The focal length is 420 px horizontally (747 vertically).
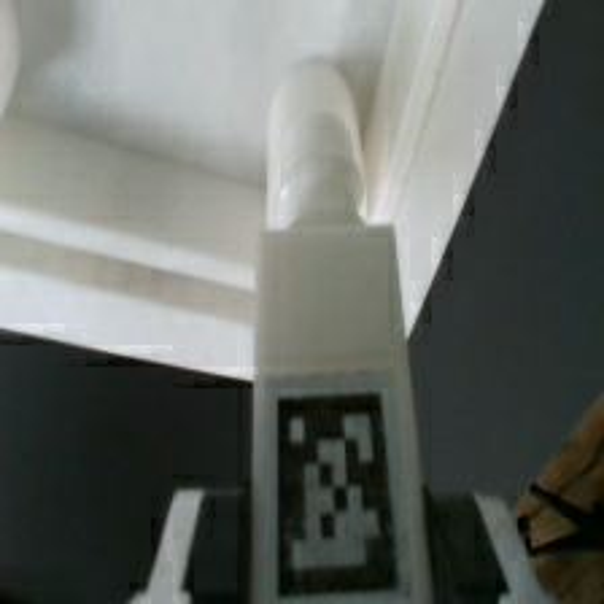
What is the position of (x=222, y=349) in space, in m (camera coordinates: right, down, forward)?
(-0.032, 0.011, 0.164)

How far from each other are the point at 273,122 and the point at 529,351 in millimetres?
158

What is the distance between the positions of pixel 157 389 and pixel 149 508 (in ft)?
0.253

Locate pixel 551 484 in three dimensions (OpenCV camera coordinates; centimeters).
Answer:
(98.2, 42.1, 171.4)

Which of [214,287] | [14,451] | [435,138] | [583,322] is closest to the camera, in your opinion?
[435,138]

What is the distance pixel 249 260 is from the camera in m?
0.143

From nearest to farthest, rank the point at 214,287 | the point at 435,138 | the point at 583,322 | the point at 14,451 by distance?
1. the point at 435,138
2. the point at 214,287
3. the point at 583,322
4. the point at 14,451

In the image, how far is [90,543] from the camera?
291 mm

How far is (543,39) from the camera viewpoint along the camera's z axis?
0.145 meters

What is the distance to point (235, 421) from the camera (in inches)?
9.17

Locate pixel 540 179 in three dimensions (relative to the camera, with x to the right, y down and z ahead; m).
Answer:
(0.094, -0.027, 0.172)

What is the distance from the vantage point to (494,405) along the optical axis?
0.787 ft

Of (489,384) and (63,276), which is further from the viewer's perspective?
(489,384)

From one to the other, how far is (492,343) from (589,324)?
47mm

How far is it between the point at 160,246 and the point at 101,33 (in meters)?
0.041

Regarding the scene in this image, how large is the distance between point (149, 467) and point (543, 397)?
0.226m

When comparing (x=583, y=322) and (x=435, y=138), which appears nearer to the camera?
(x=435, y=138)

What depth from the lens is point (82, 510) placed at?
273 mm

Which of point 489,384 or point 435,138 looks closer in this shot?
point 435,138

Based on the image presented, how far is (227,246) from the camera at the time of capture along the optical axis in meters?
0.143

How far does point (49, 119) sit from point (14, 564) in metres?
0.240

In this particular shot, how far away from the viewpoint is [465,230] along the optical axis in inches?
7.15

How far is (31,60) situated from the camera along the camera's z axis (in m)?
0.135
